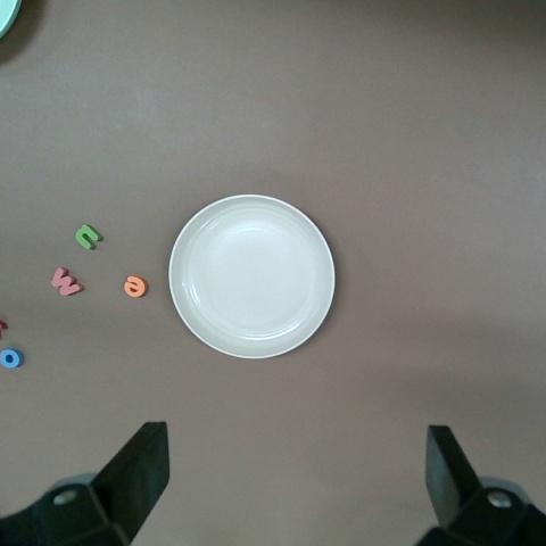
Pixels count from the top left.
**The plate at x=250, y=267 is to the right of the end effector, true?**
no

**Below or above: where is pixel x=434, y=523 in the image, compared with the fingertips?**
In the image, pixel x=434, y=523 is below the fingertips.

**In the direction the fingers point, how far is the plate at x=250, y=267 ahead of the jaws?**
Close to 0.385 m.

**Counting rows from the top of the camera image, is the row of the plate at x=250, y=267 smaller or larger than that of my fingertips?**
The row number is smaller for the plate at x=250, y=267.

